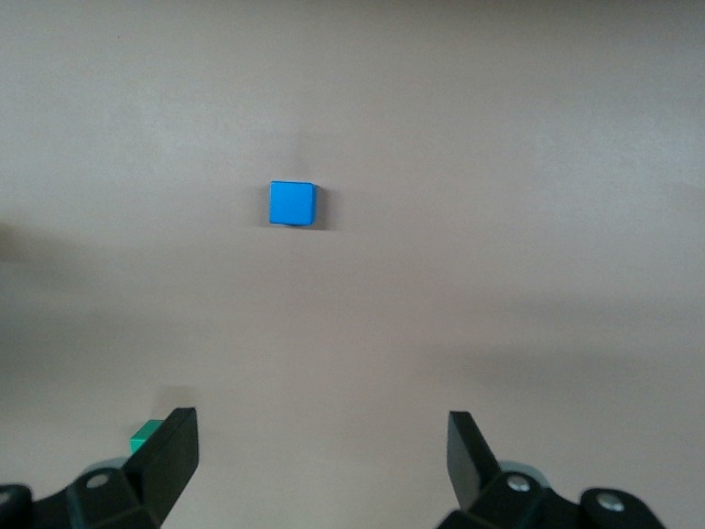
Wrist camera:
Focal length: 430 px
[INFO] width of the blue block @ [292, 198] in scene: 52 mm
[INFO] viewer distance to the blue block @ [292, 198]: 489 mm
